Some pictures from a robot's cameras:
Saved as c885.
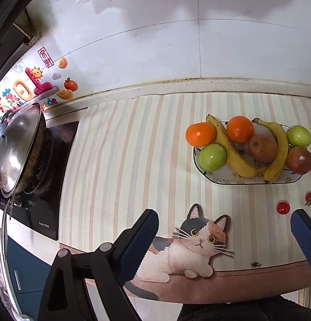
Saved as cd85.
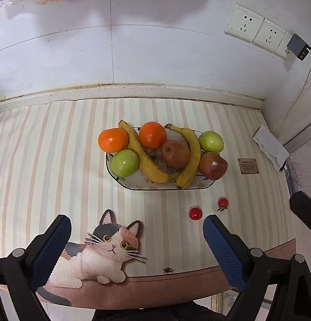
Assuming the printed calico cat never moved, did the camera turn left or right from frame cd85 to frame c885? left
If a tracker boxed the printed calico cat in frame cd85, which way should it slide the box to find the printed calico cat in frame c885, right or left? right
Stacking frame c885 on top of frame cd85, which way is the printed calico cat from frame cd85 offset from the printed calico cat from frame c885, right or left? left
